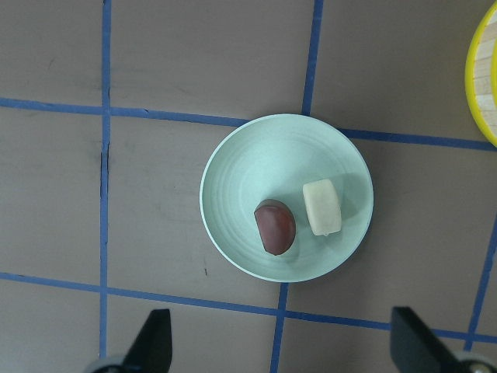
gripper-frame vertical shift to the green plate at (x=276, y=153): 2.7 in up.
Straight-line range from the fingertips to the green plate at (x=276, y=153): 11.3 in.
